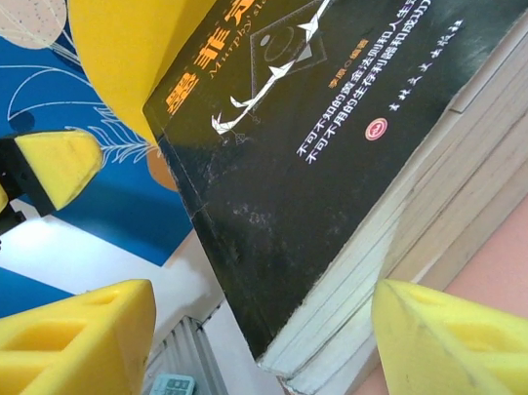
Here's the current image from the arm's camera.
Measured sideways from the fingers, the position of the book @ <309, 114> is 0.6 in right.
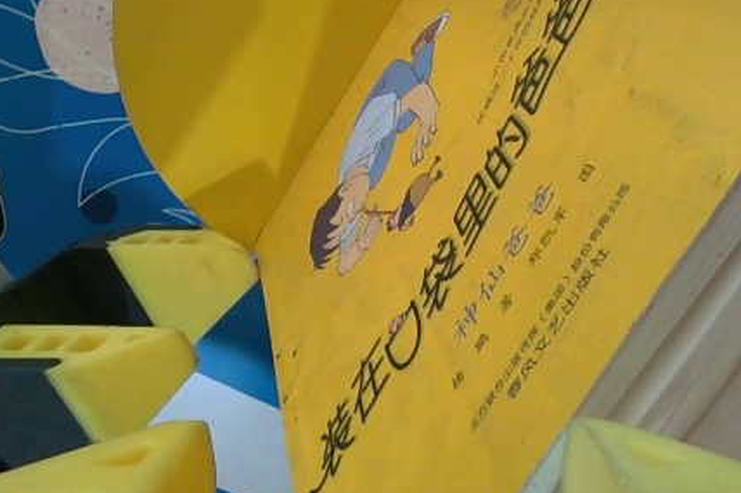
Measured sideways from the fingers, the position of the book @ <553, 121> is 1.2 in right.
